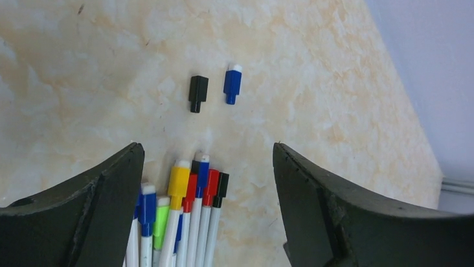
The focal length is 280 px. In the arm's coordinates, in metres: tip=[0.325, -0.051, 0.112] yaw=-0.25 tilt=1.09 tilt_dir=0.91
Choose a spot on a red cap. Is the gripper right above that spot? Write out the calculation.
Red cap: pixel (210, 190)
Going straight down, the gripper lands at: (131, 142)
Error right in the image ≈ 0.074 m
Error up in the image ≈ -0.045 m
Image right, in the arm's axes = (cos(yaw), sin(yaw)) = (cos(-0.25), sin(-0.25)) = (0.969, -0.247)
Image up, in the arm's axes = (-sin(yaw), cos(yaw)) = (0.247, 0.969)
Move = error right · image right + error up · image up = 0.074 · (0.969, -0.247) + (-0.045) · (0.247, 0.969) = (0.061, -0.062) m
New position = tip + move = (0.325, -0.051) + (0.061, -0.062) = (0.386, -0.113) m
Distance to move = √(0.061² + (-0.062)²) = 0.087 m
Lined up (within 0.02 m)? 0.087 ≥ 0.02, so no
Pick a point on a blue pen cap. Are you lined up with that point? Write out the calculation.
Blue pen cap: pixel (201, 162)
Going straight down, the gripper lands at: (131, 142)
Error right in the image ≈ 0.061 m
Error up in the image ≈ -0.018 m
Image right, in the arm's axes = (cos(yaw), sin(yaw)) = (cos(-0.25), sin(-0.25)) = (0.969, -0.247)
Image up, in the arm's axes = (-sin(yaw), cos(yaw)) = (0.247, 0.969)
Move = error right · image right + error up · image up = 0.061 · (0.969, -0.247) + (-0.018) · (0.247, 0.969) = (0.055, -0.033) m
New position = tip + move = (0.325, -0.051) + (0.055, -0.033) = (0.380, -0.084) m
Distance to move = √(0.055² + (-0.033)²) = 0.064 m
Lined up (within 0.02 m)? 0.064 ≥ 0.02, so no
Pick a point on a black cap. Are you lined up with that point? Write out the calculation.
Black cap: pixel (199, 81)
Going straight down, the gripper lands at: (131, 142)
Error right in the image ≈ 0.056 m
Error up in the image ≈ 0.055 m
Image right, in the arm's axes = (cos(yaw), sin(yaw)) = (cos(-0.25), sin(-0.25)) = (0.969, -0.247)
Image up, in the arm's axes = (-sin(yaw), cos(yaw)) = (0.247, 0.969)
Move = error right · image right + error up · image up = 0.056 · (0.969, -0.247) + 0.055 · (0.247, 0.969) = (0.068, 0.039) m
New position = tip + move = (0.325, -0.051) + (0.068, 0.039) = (0.393, -0.012) m
Distance to move = √(0.068² + 0.039²) = 0.078 m
Lined up (within 0.02 m)? 0.078 ≥ 0.02, so no
